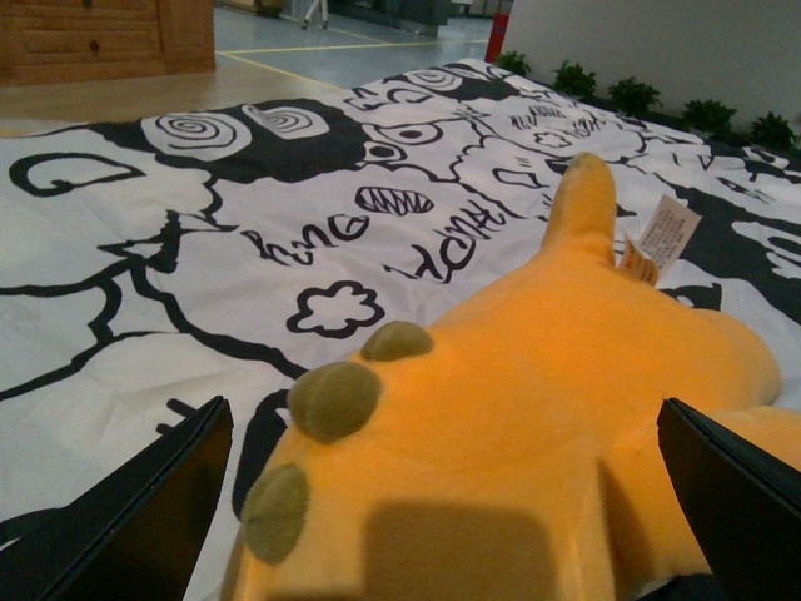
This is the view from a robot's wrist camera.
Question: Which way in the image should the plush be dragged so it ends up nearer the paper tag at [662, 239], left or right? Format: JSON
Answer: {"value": "right"}

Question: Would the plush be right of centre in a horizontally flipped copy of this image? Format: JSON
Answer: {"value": "no"}

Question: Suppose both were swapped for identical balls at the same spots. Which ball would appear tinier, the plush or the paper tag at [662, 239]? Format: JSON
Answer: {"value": "the paper tag"}

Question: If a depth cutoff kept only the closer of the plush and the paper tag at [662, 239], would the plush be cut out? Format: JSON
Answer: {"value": "no"}

